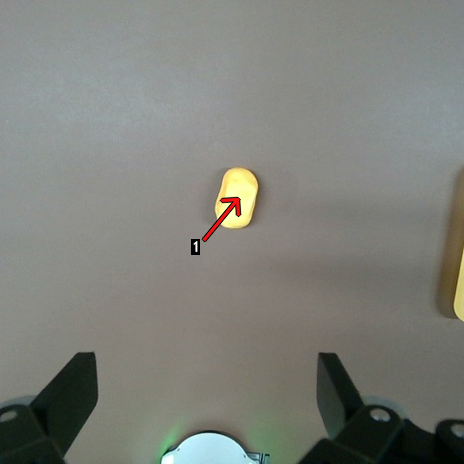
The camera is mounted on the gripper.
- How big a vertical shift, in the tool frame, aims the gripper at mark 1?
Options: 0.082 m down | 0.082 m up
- 0.082 m up
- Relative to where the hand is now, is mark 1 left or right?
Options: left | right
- right
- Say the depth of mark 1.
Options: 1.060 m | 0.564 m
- 0.564 m
